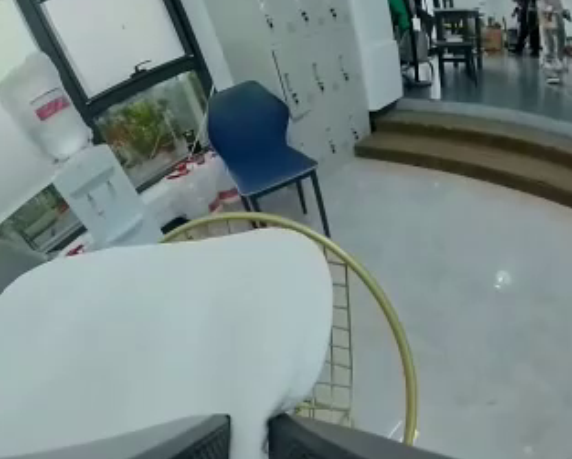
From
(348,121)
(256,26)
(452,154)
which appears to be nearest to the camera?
(256,26)

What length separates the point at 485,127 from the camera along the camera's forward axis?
179.1 centimetres

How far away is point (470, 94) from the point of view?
7.294 feet

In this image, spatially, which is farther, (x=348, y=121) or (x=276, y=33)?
(x=348, y=121)

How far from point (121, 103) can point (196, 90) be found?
0.58m

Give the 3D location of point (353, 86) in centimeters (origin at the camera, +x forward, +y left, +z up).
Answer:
(200.0, -50.5, 105.7)

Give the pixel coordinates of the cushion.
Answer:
[141,339]

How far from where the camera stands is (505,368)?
2.389 ft

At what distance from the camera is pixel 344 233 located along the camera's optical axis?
4.917 ft

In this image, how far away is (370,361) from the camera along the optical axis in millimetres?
883

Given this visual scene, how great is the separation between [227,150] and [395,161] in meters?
1.26

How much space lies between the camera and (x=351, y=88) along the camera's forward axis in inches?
78.51

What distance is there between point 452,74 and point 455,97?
1029mm

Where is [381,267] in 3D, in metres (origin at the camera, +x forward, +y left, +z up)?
(1.236, -0.435, -0.165)

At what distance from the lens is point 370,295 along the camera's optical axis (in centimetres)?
112.7

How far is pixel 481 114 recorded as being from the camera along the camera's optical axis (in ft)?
6.34

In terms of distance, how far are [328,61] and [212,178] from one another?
108.9 centimetres

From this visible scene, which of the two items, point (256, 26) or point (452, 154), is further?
point (452, 154)
